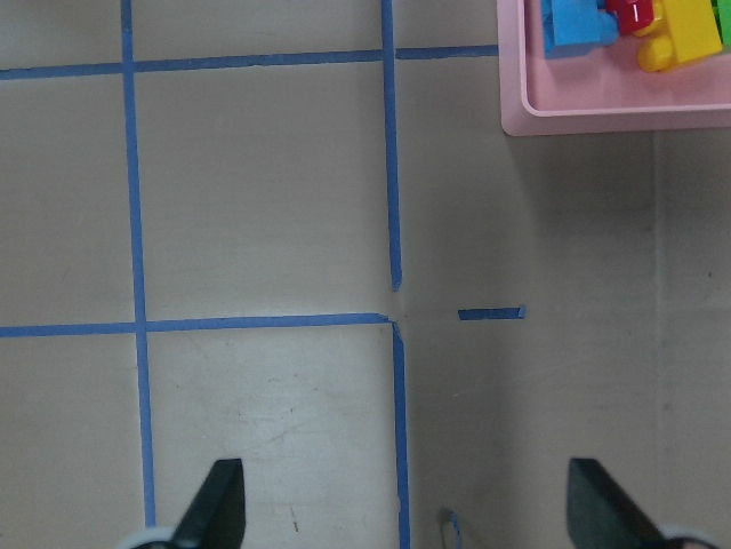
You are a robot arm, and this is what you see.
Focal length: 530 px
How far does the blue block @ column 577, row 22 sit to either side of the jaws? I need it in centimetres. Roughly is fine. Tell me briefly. 16 cm right.
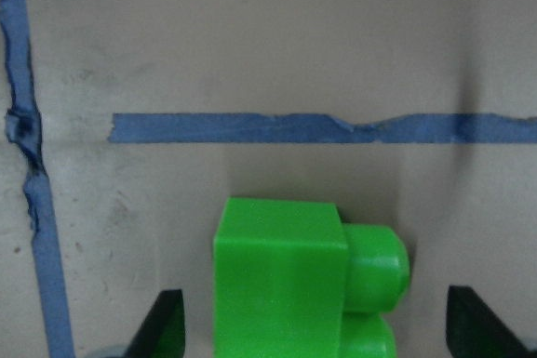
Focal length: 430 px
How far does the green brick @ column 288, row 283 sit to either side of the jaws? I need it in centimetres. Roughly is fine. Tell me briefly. 1 cm left.
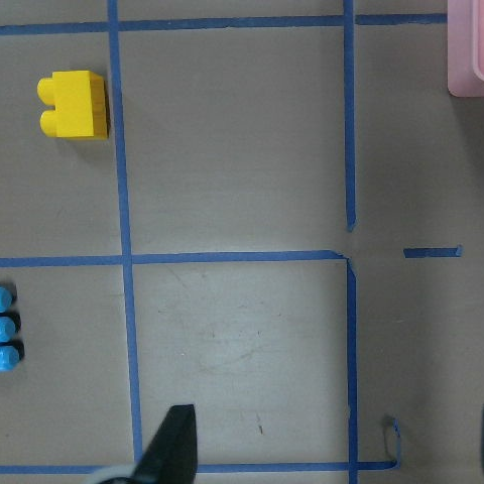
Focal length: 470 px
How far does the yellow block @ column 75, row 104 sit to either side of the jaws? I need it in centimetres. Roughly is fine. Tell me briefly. 24 cm left.
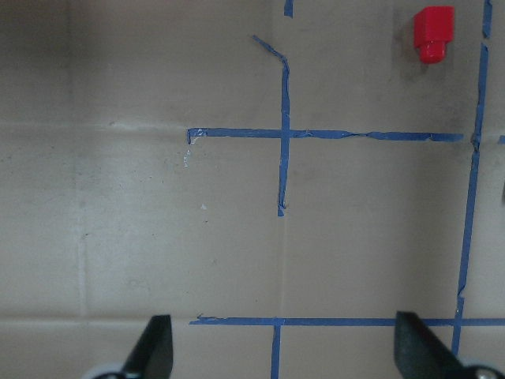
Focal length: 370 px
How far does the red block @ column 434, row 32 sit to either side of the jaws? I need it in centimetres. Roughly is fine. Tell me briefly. 19 cm right.
